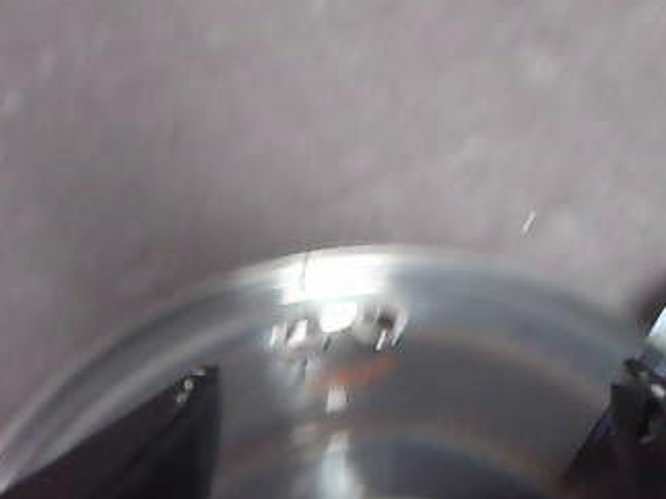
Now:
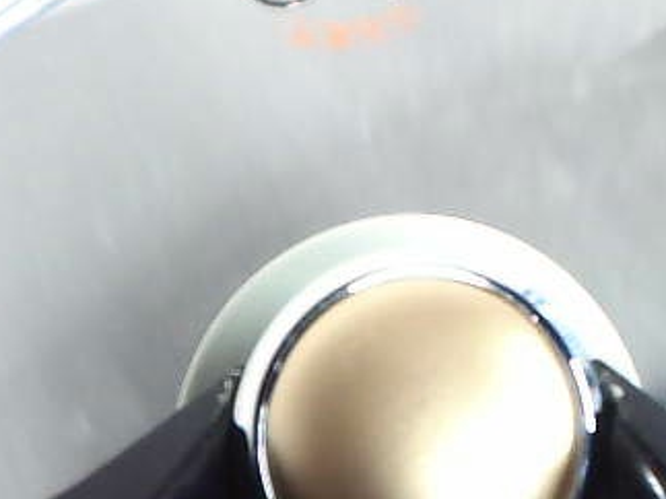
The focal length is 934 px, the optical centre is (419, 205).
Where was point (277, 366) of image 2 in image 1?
moved
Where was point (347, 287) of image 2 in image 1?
moved
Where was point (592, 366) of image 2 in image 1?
moved
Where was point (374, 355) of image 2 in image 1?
moved
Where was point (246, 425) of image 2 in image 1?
moved
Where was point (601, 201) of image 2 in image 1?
[590, 88]
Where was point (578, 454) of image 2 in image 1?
moved
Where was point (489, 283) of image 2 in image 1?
moved
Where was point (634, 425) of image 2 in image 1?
on the gripper
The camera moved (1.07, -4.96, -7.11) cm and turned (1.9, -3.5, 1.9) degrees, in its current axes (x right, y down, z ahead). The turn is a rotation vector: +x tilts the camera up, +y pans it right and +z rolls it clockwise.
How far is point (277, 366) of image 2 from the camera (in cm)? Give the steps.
Same point in image 1: it moved, so can't triangulate
Depth by eye ≈ 11.0 cm
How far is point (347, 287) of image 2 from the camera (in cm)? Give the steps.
Same point in image 1: it moved, so can't triangulate
Depth by eye ≈ 11.0 cm
